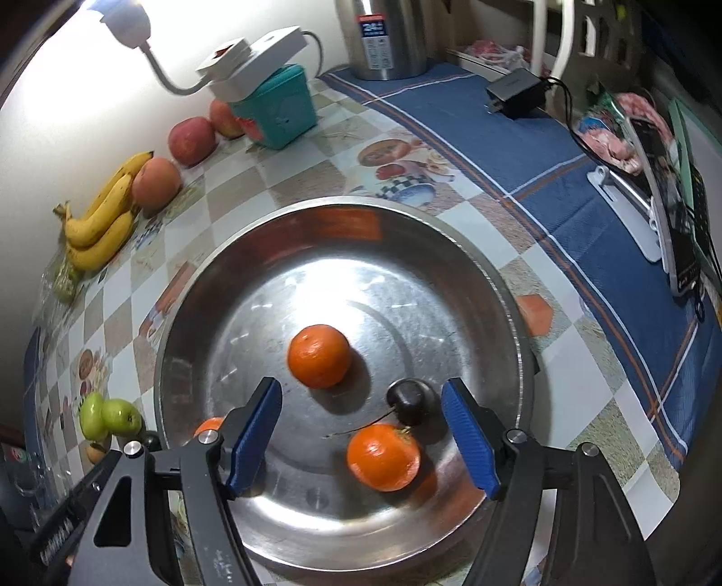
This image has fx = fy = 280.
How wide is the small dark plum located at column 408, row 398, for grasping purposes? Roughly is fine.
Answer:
18 millimetres.
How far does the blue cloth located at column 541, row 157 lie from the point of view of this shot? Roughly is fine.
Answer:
203 millimetres.
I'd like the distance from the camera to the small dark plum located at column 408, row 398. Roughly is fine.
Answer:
134 millimetres.
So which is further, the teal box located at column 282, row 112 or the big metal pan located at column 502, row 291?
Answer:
The teal box.
